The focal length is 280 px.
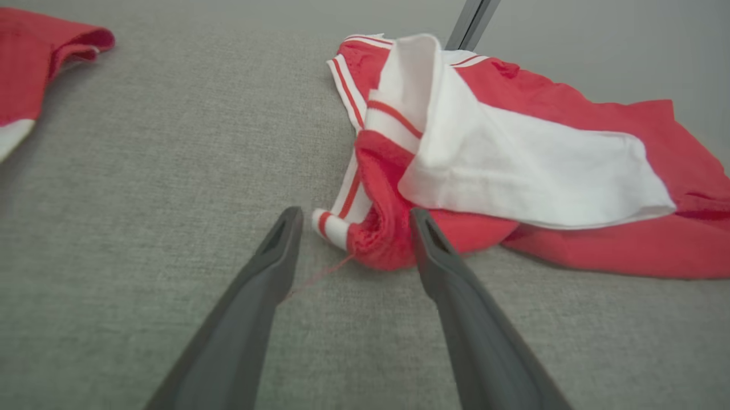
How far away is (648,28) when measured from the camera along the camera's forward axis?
544 mm

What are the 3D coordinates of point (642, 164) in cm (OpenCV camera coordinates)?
(14.4, -1.7, 13.9)

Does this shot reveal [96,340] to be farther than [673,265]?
No

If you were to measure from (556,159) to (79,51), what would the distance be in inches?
10.36

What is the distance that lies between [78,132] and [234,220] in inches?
3.60

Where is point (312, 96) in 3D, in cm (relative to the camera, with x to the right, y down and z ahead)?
(-3.4, -6.7, 18.3)

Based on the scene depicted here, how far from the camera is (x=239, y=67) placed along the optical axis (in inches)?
7.46

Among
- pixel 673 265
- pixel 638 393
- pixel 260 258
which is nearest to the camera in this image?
pixel 260 258

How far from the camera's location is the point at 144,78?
0.526 ft

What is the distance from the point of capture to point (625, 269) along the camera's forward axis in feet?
0.48

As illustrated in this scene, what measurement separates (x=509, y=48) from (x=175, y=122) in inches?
25.92

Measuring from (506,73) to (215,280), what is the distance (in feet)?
1.00

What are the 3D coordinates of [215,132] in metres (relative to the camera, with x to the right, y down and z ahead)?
(-0.077, -0.034, 0.143)

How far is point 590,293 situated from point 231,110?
0.21 m

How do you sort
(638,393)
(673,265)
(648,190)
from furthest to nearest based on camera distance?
(673,265) → (648,190) → (638,393)

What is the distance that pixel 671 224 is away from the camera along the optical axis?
0.521ft

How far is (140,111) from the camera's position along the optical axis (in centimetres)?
14.1

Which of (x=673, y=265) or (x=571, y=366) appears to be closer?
(x=571, y=366)

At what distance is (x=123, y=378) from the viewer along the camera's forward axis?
0.256ft

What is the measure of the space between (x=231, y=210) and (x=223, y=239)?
14mm

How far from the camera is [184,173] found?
12.4 cm

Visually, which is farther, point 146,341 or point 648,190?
point 648,190

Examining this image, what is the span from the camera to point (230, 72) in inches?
7.21
